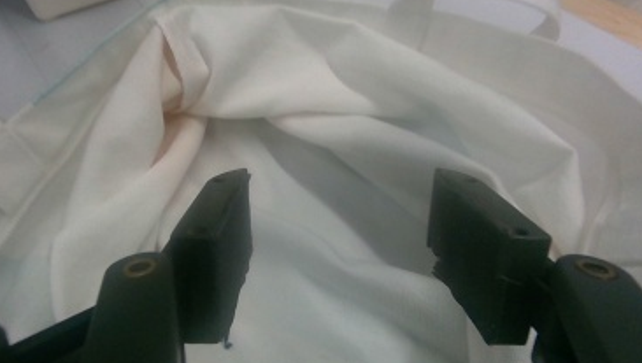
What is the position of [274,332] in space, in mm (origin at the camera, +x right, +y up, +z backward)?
(-21, -69, -173)

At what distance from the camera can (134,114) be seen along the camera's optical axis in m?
0.16

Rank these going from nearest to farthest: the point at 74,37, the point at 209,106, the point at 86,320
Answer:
1. the point at 86,320
2. the point at 209,106
3. the point at 74,37

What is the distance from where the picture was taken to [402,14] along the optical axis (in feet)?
0.65

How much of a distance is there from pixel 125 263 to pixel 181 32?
14.5 centimetres

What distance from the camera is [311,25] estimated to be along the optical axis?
20.5 cm

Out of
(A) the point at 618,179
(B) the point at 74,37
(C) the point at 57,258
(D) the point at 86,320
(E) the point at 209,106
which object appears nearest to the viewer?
(D) the point at 86,320

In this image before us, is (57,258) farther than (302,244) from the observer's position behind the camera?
No

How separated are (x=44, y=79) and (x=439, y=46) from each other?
254 millimetres

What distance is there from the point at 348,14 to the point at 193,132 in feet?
0.34

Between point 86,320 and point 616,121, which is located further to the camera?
point 616,121

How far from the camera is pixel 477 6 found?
342 millimetres

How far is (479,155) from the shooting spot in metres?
0.20

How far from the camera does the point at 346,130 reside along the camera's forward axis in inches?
7.90

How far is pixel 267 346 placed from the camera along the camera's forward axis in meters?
0.17

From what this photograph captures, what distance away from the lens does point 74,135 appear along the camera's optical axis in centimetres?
16.6

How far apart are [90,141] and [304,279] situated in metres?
0.11

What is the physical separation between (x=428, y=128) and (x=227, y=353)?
148 millimetres

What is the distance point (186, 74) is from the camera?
0.18 meters

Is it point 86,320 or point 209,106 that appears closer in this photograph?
point 86,320

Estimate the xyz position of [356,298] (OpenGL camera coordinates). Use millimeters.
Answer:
(16, -54, -176)

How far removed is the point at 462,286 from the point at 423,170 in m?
0.10

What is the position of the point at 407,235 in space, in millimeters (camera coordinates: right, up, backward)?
(46, -29, -204)
